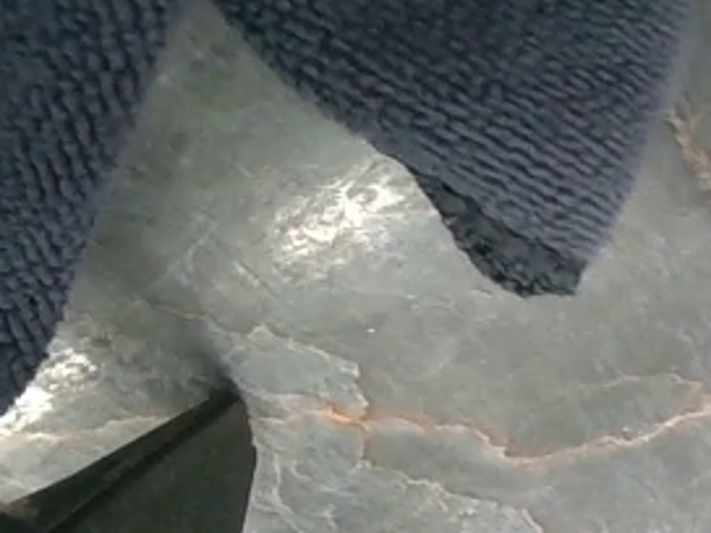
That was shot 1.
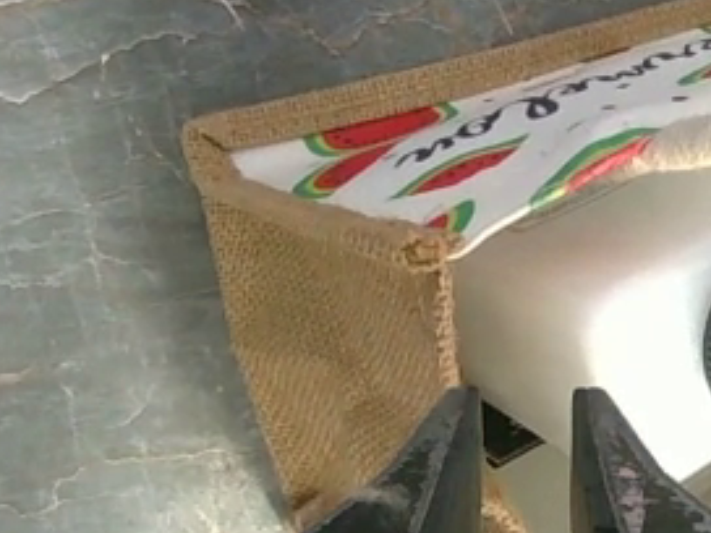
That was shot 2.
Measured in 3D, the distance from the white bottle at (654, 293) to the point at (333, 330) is 8.3 centimetres.
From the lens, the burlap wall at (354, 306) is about 21.1 centimetres away.
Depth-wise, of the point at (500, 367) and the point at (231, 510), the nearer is the point at (500, 367).
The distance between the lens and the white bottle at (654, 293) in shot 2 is 17.6 centimetres.
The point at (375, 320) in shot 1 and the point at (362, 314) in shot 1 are 0.2 centimetres apart.
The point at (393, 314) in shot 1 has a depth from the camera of 14.3 centimetres.
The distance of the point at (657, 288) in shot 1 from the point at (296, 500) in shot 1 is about 6.9 centimetres.
